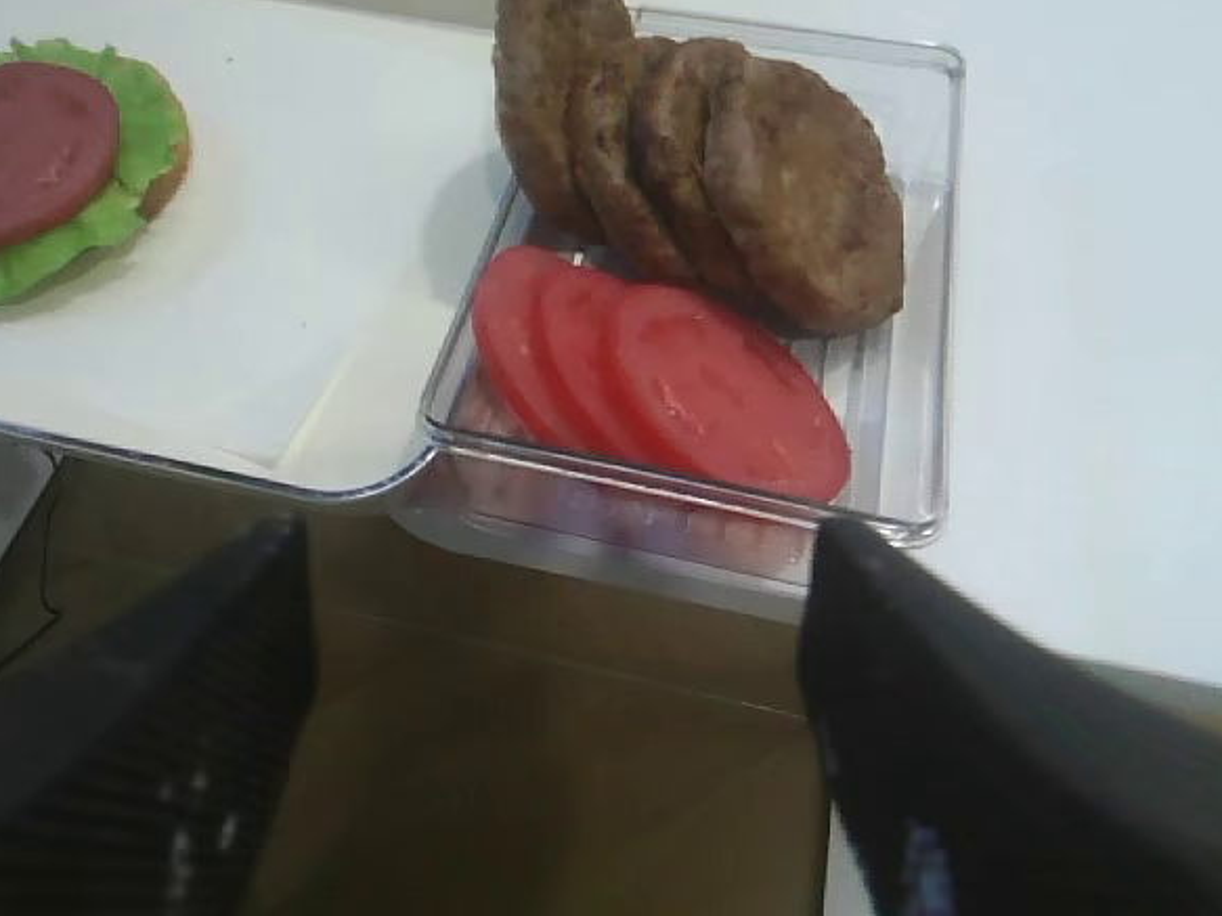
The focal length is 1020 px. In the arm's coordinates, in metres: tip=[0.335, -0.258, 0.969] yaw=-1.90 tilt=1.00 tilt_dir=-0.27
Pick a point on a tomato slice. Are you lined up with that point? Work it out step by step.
Tomato slice: pixel (732, 411)
Spot straight below the gripper: (606, 858)
Error right in the picture: about 0.037 m
Error up in the picture: about 0.102 m
Picture right, in the arm's axes = (cos(yaw), sin(yaw)) = (cos(-1.90), sin(-1.90)) = (-0.323, -0.946)
Picture up, in the arm's axes = (-sin(yaw), cos(yaw)) = (0.946, -0.323)
Move = error right * picture right + error up * picture up = 0.037 * (-0.323, -0.946) + 0.102 * (0.946, -0.323) = (0.085, -0.068) m
Target = tip + move = (0.335, -0.258) + (0.085, -0.068) = (0.420, -0.326) m
Distance to move = sqrt(0.085^2 + (-0.068)^2) = 0.109 m
Lined up (within 0.02 m)? 0.109 >= 0.02, so no
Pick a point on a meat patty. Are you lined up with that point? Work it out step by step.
Meat patty: pixel (560, 15)
Spot straight below the gripper: (606, 858)
Error right in the picture: about -0.007 m
Error up in the picture: about 0.225 m
Picture right, in the arm's axes = (cos(yaw), sin(yaw)) = (cos(-1.90), sin(-1.90)) = (-0.323, -0.946)
Picture up, in the arm's axes = (-sin(yaw), cos(yaw)) = (0.946, -0.323)
Move = error right * picture right + error up * picture up = -0.007 * (-0.323, -0.946) + 0.225 * (0.946, -0.323) = (0.215, -0.066) m
Target = tip + move = (0.335, -0.258) + (0.215, -0.066) = (0.550, -0.324) m
Distance to move = sqrt(0.215^2 + (-0.066)^2) = 0.225 m
Lined up (within 0.02 m)? 0.225 >= 0.02, so no
